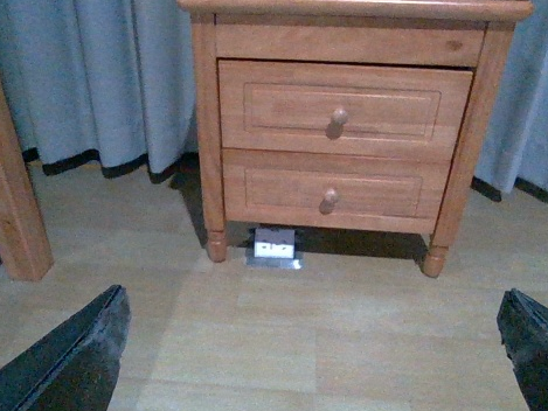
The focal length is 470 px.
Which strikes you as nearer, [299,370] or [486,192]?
[299,370]

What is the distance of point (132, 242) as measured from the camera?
96.8 cm

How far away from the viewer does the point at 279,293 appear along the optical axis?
0.845m

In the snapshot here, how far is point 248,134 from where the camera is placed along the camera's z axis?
0.725 metres

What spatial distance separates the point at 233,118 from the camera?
2.344ft

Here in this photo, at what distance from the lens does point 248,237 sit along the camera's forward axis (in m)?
0.988

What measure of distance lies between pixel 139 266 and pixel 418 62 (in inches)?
24.13

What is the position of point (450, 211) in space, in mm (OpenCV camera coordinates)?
(285, 10, 755)

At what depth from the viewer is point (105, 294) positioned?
0.094m

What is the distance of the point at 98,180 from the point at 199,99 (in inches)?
23.61

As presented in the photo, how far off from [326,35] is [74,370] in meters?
0.622

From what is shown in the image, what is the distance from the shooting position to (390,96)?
671 millimetres

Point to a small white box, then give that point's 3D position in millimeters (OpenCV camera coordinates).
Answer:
(274, 245), at (0, 80, 926)

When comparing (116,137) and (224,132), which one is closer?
(224,132)

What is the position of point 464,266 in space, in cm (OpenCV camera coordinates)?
(37.5, 12.1, 91.8)

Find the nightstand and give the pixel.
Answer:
(353,4)

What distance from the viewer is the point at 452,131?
0.689m

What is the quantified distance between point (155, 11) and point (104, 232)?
46.2 cm

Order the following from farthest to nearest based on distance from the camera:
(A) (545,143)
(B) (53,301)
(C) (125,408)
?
(A) (545,143), (B) (53,301), (C) (125,408)
